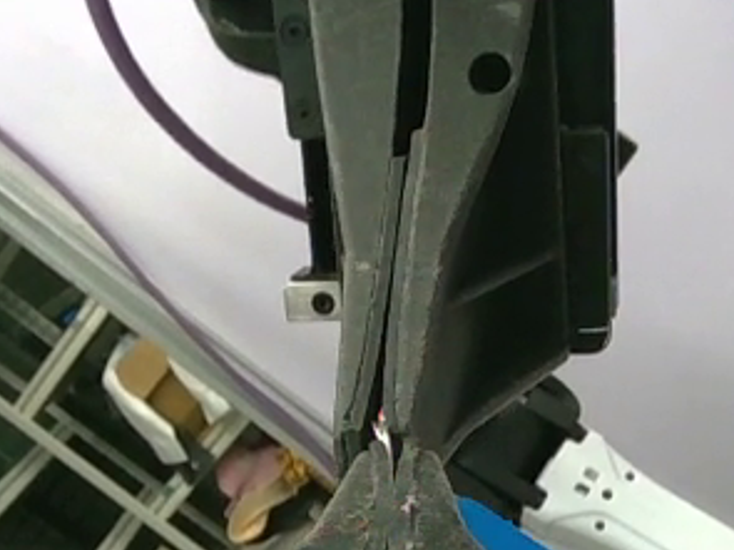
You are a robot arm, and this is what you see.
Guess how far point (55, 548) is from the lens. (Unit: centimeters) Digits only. 273.8
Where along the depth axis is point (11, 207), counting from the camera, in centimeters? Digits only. 80.3
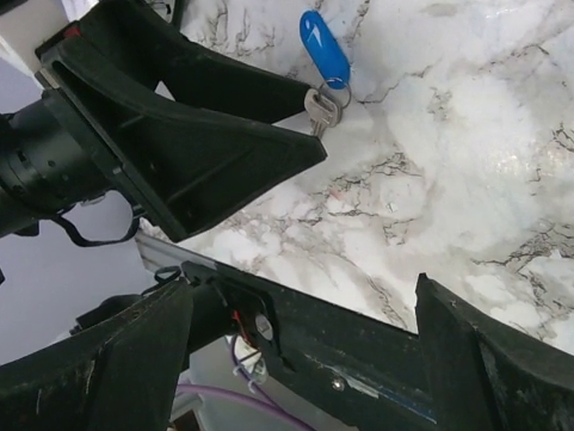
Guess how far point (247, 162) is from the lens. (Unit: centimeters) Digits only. 22.8
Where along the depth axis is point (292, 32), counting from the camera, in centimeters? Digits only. 28.8
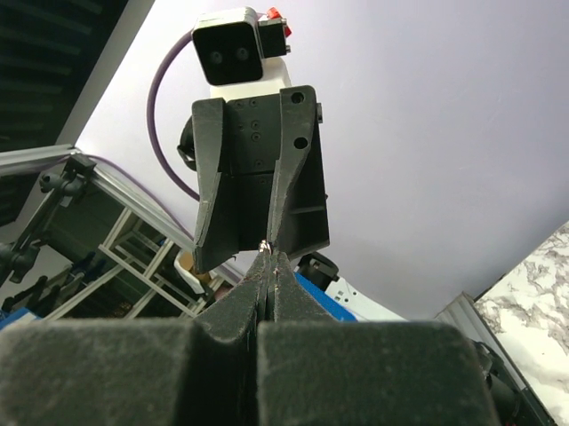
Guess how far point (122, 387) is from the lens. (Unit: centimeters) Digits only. 3.0
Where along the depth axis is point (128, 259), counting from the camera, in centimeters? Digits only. 276.1
